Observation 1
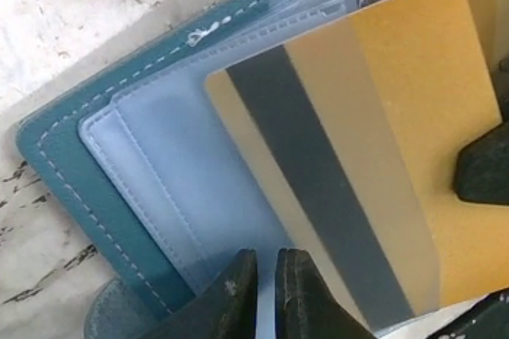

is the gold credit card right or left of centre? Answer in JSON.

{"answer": "right"}

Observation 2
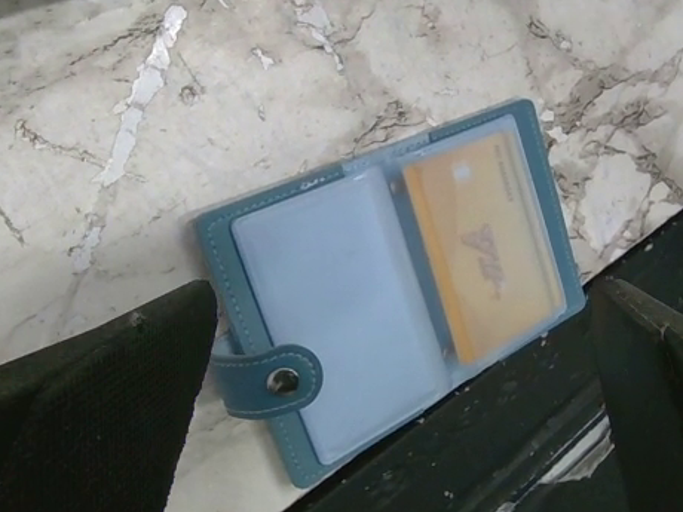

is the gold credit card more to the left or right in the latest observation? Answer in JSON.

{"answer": "right"}

